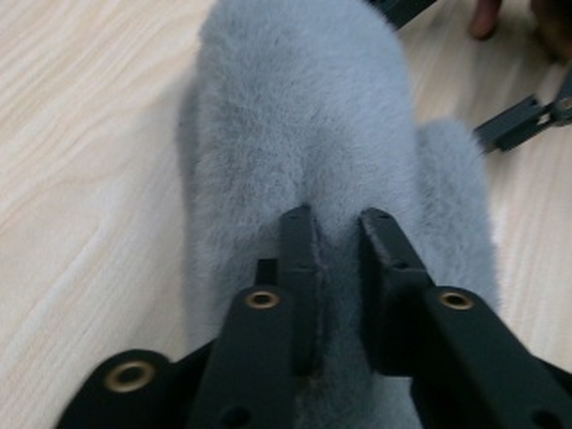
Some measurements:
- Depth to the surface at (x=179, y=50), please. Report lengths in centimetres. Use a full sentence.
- The surface at (x=179, y=50) is at a depth of 19.5 centimetres.
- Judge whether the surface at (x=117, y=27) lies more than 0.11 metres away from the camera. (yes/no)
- yes
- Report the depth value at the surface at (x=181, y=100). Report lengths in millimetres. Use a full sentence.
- From where the picture was taken, the surface at (x=181, y=100) is about 184 millimetres away.
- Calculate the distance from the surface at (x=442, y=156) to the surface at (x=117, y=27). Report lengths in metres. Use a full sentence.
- A straight line from the surface at (x=442, y=156) to the surface at (x=117, y=27) would be 0.167 metres long.
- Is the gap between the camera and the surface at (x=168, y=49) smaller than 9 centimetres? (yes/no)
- no
